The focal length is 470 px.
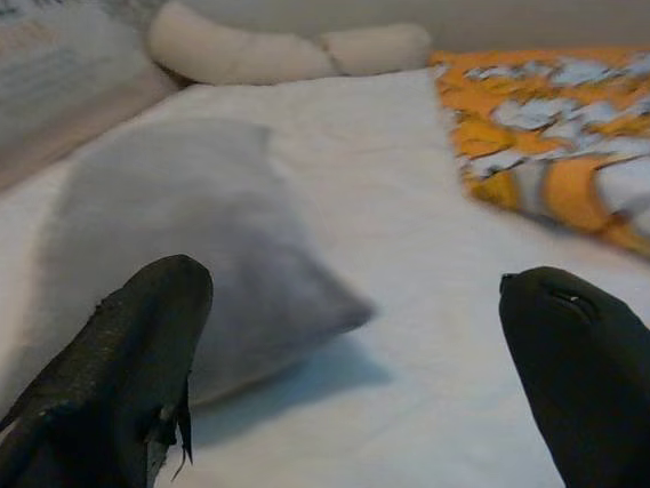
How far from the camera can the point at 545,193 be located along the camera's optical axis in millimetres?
507

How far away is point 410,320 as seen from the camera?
0.42 metres

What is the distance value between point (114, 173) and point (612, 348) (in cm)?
39.6

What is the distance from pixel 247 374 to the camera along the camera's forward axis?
31.9 centimetres

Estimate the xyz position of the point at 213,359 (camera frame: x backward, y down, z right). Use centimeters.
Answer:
(-30.2, 7.5, -7.3)

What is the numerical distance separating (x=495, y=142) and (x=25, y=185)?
2.511ft

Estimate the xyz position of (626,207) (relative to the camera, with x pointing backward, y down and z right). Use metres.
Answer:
(-0.446, -0.035, 0.286)

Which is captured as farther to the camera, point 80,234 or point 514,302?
point 80,234

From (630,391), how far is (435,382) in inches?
12.23

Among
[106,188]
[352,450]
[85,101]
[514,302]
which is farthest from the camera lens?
[85,101]

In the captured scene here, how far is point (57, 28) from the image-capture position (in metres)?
0.93

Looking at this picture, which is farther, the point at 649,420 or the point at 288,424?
the point at 288,424

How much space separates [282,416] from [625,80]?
93.1 cm

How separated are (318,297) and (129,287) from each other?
0.777ft

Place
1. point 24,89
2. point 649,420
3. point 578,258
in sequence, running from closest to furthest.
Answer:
point 649,420
point 578,258
point 24,89

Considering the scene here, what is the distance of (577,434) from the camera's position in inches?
2.97

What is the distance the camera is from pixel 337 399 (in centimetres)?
35.6

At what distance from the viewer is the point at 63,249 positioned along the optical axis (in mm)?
330

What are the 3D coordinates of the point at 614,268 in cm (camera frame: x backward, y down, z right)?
(-45.1, 2.3, 27.7)

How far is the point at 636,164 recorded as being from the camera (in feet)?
1.52

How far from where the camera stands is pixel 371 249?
52.0 cm

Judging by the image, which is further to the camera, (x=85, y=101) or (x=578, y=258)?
(x=85, y=101)

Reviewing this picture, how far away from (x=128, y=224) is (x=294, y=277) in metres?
0.12
